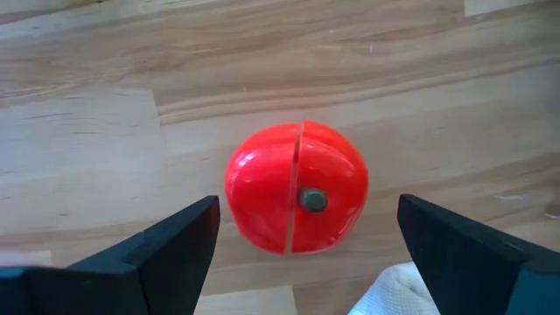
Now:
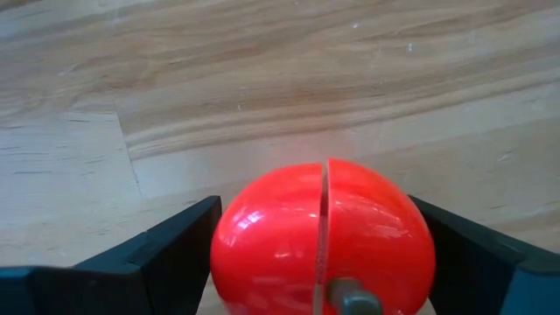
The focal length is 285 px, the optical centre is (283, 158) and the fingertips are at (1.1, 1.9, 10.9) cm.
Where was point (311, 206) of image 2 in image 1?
[288, 147]
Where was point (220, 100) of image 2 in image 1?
[231, 82]
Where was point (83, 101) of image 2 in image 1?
[126, 80]
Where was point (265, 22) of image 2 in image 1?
[267, 25]
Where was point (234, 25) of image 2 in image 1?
[245, 27]
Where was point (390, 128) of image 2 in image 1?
[355, 108]
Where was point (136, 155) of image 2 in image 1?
[165, 121]
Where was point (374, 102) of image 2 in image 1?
[343, 88]
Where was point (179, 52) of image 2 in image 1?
[202, 46]
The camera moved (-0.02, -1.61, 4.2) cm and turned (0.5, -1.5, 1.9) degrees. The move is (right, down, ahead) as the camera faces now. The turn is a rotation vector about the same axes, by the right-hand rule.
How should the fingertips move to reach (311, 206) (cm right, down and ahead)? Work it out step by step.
Same point in image 1: (288, 147)
Lens distortion: small
Corrected for the turn = (288, 147) rotated by (-0.5, 1.5, -1.9) degrees = (295, 149)
Parallax in y = 149 − 206 = -57 px
Pixels from centre = 149 − 158 = -9 px
Depth = (focal length × move down − pixels from centre × move ahead) / parallax = (285 × (-1.61) − (-9) × 4.2) / (-57) = (-458.85 − (-37.8)) / (-57) = -421.05 / (-57) = 7.4 cm
Right of the camera = (x − centre x) × depth / focal length = (311 − 283) × 7.4 / 285 = 0.7 cm
Down from the camera = (y − centre y) × depth / focal length = (206 − 158) × 7.4 / 285 = 1.2 cm
From the fingertips = (right, down, depth) − fingertips = (0.7, 1.2, 7.4) − (1.1, 1.9, 10.9) = (-0.4, -0.7, -3.5) cm
Is that point where the fingertips would close? no
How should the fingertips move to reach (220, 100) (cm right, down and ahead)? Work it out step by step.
Same point in image 1: (231, 82)
Lens distortion: small
Corrected for the turn = (231, 82) rotated by (-0.5, 1.5, -1.9) degrees = (236, 87)
Parallax in x = 236 − 220 = 16 px
Pixels from centre = 236 − 283 = -47 px
Depth = (focal length × move right − pixels from centre × move ahead) / parallax = (285 × (-0.02) − (-47) × 4.2) / 16 = (-5.7 − (-197.4)) / 16 = 191.7 / 16 = 12.0 cm
Right of the camera = (x − centre x) × depth / focal length = (220 − 283) × 12.0 / 285 = -2.7 cm
Down from the camera = (y − centre y) × depth / focal length = (100 − 158) × 12.0 / 285 = -2.4 cm
From the fingertips = (right, down, depth) − fingertips = (-2.7, -2.4, 12.0) − (1.1, 1.9, 10.9) = (-3.8, -4.3, 1.1) cm
Is that point where the fingertips would close? no
